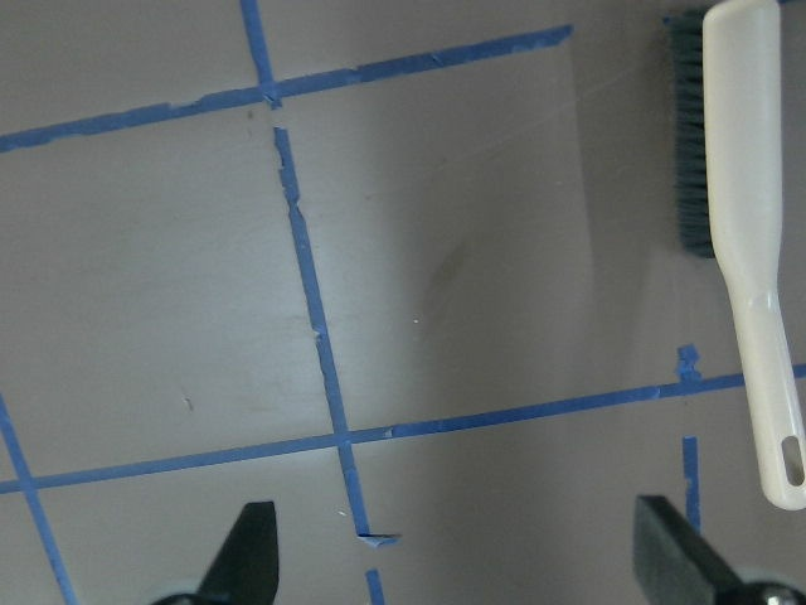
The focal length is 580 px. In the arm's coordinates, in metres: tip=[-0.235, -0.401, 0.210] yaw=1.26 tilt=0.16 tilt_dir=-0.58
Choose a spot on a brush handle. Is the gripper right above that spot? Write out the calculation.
Brush handle: pixel (739, 28)
Going straight down, the gripper lands at: (440, 300)
Error right in the image ≈ 0.148 m
Error up in the image ≈ 0.155 m
Image right, in the arm's axes = (cos(yaw), sin(yaw)) = (cos(1.26), sin(1.26)) = (0.306, 0.952)
Image up, in the arm's axes = (-sin(yaw), cos(yaw)) = (-0.952, 0.306)
Move = error right × image right + error up × image up = 0.148 × (0.306, 0.952) + 0.155 × (-0.952, 0.306) = (-0.102, 0.188) m
New position = tip + move = (-0.235, -0.401) + (-0.102, 0.188) = (-0.337, -0.213) m
Length of the move = √((-0.102)² + 0.188²) = 0.214 m
Lined up (within 0.02 m)? 0.214 ≥ 0.02, so no
